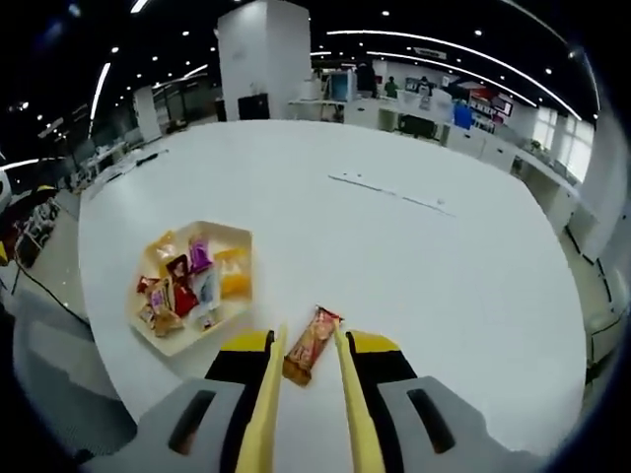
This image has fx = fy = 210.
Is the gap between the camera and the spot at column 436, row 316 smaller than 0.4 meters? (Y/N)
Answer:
Y
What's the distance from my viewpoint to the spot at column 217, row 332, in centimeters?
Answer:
20.5 centimeters, roughly.
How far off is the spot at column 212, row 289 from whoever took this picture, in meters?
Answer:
About 0.221 meters.
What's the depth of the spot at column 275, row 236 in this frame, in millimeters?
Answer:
Estimated at 324 millimeters.
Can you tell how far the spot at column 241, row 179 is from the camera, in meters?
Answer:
0.484 meters from the camera.
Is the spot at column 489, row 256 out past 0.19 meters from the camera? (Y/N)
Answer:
Y
